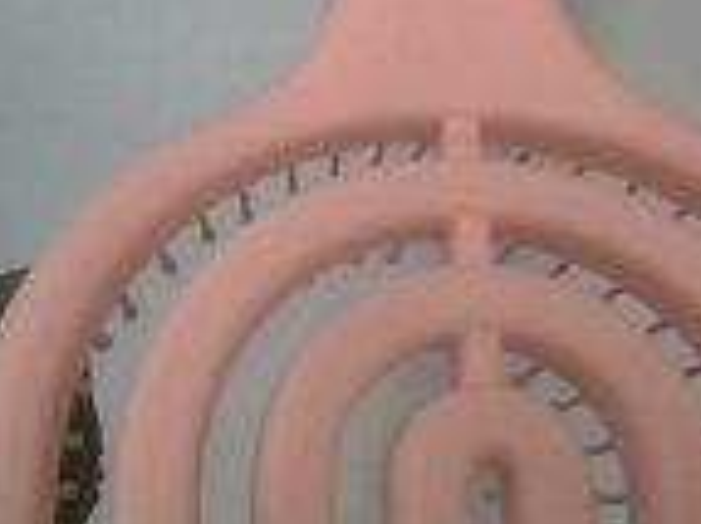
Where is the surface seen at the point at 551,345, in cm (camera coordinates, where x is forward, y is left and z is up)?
(7.4, -1.4, -0.6)

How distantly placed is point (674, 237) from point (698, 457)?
0.016 metres

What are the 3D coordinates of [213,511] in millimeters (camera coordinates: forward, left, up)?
(182, 23, -43)

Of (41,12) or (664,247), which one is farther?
(41,12)

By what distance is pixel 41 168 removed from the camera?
20.3 cm

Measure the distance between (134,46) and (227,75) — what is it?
0.065ft

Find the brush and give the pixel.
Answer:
(482, 408)

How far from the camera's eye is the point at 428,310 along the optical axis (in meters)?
0.074

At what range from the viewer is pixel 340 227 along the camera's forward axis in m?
0.076

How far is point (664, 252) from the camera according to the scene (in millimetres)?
75

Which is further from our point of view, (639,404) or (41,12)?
(41,12)

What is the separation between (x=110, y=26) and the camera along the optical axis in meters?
0.216

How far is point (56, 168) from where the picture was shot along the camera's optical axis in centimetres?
20.3

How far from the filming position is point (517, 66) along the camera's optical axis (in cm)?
8.0

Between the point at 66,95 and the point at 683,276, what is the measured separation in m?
0.160

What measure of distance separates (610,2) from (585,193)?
165 mm

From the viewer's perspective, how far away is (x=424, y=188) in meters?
0.077
